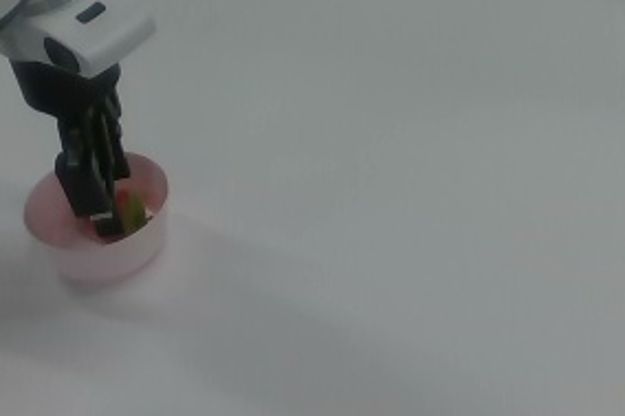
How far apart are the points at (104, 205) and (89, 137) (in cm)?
5.2
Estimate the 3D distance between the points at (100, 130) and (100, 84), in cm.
4.6
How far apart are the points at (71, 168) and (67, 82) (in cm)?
6.2
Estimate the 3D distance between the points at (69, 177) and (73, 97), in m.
0.057
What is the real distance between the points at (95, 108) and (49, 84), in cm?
6.6
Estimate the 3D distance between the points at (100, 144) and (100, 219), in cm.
6.1
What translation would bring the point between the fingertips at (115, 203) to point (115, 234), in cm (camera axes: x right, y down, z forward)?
0.5, 1.8, -4.1
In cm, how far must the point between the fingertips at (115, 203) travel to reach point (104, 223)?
4.9
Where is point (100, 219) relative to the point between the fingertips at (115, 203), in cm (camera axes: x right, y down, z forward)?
-0.6, 0.5, -5.1
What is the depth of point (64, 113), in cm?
96.3
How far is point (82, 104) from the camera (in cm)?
96.1
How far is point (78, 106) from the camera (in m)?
0.961
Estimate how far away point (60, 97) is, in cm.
95.5
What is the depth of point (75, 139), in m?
0.970
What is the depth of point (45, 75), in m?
0.945
